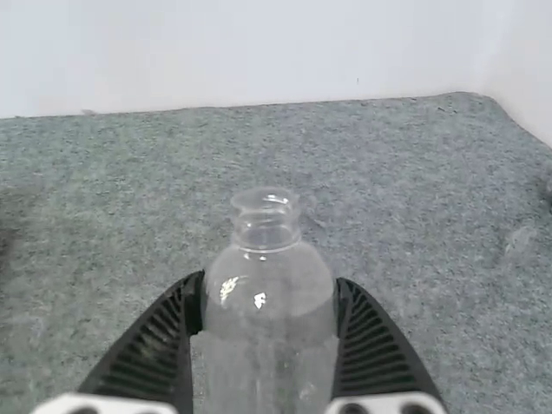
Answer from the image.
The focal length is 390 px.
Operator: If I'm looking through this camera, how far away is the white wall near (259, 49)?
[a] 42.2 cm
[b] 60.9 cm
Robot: [a]
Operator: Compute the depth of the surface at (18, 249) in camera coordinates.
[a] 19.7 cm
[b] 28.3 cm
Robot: [b]
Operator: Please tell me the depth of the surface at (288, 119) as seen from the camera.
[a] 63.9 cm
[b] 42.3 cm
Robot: [b]
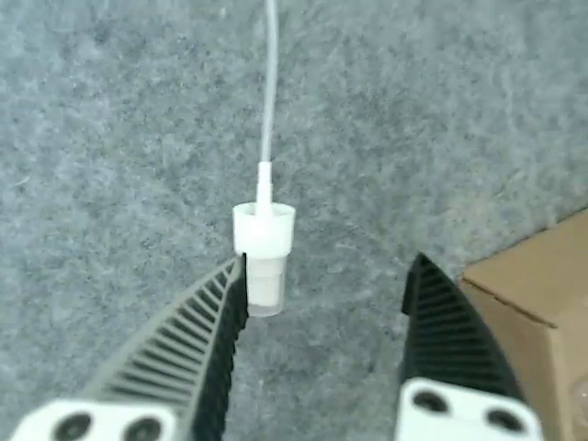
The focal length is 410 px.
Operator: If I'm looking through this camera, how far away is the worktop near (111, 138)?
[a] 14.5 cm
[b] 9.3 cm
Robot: [a]
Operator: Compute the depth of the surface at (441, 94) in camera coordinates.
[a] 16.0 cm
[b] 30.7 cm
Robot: [a]
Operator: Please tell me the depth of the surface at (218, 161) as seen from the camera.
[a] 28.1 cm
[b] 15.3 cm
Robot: [b]
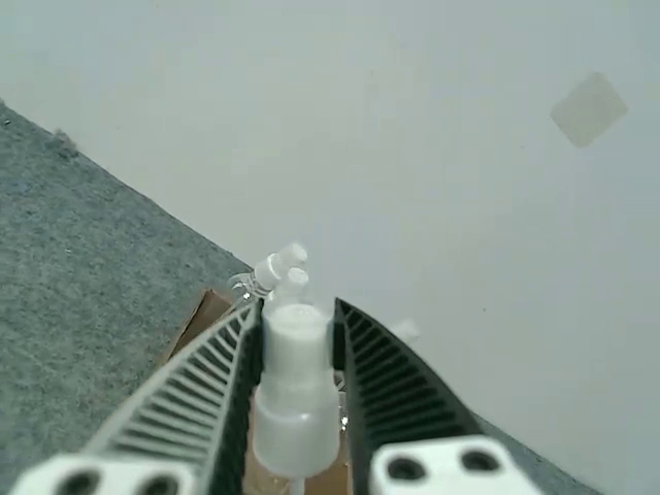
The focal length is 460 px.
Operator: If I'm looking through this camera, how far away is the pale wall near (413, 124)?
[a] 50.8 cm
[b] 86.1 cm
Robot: [a]
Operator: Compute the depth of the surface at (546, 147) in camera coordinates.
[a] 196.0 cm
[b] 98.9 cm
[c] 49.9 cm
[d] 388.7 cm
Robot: [c]
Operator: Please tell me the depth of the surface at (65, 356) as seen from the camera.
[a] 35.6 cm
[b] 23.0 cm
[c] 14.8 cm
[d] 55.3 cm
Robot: [a]
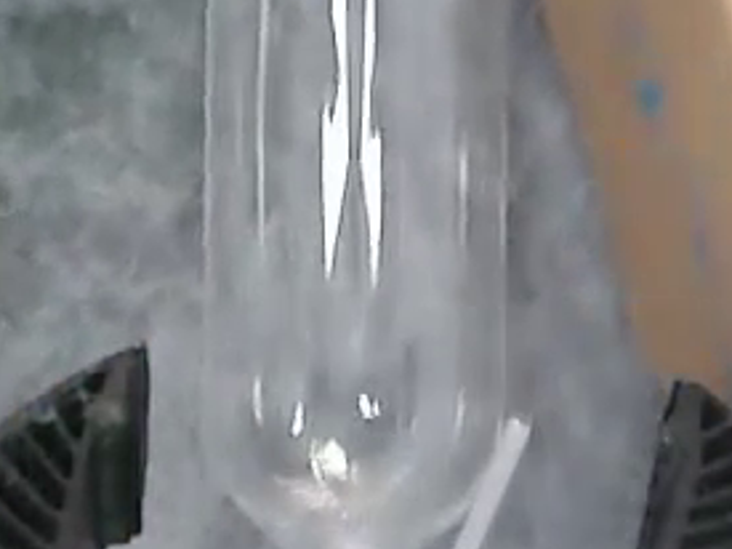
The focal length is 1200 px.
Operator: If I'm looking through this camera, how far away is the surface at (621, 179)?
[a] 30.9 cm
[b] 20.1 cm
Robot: [b]
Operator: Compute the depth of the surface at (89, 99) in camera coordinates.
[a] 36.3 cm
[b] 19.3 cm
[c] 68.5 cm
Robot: [b]
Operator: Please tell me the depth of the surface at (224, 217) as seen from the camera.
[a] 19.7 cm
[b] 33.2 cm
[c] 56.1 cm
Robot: [a]
